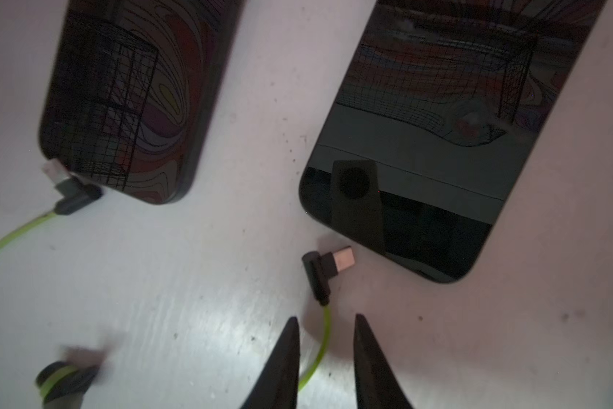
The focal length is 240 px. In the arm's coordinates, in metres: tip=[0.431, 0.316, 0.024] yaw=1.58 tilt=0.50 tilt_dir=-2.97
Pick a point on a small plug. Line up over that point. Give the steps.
Small plug: pixel (322, 267)
Spot straight below the gripper: (331, 319)
Gap right in the picture ≈ -0.003 m
Gap up in the picture ≈ 0.022 m
Picture right, in the arm's axes = (cos(yaw), sin(yaw)) = (cos(1.58), sin(1.58)) = (-0.009, 1.000)
Picture up, in the arm's axes = (-sin(yaw), cos(yaw)) = (-1.000, -0.009)
Move = gap right * picture right + gap up * picture up = -0.003 * (-0.009, 1.000) + 0.022 * (-1.000, -0.009) = (-0.022, -0.003) m
Goal = tip + move = (0.431, 0.316) + (-0.022, -0.003) = (0.409, 0.313) m
Length of the move = sqrt((-0.022)^2 + (-0.003)^2) = 0.022 m
Lined up before moving (within 0.02 m)? 0.022 >= 0.02, so no
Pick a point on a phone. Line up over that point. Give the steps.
Phone: pixel (460, 68)
Spot straight below the gripper: (331, 319)
Gap right in the picture ≈ 0.049 m
Gap up in the picture ≈ 0.094 m
Picture right, in the arm's axes = (cos(yaw), sin(yaw)) = (cos(1.58), sin(1.58)) = (-0.009, 1.000)
Picture up, in the arm's axes = (-sin(yaw), cos(yaw)) = (-1.000, -0.009)
Move = gap right * picture right + gap up * picture up = 0.049 * (-0.009, 1.000) + 0.094 * (-1.000, -0.009) = (-0.094, 0.048) m
Goal = tip + move = (0.431, 0.316) + (-0.094, 0.048) = (0.337, 0.364) m
Length of the move = sqrt((-0.094)^2 + 0.048^2) = 0.106 m
Lined up before moving (within 0.02 m)? 0.106 >= 0.02, so no
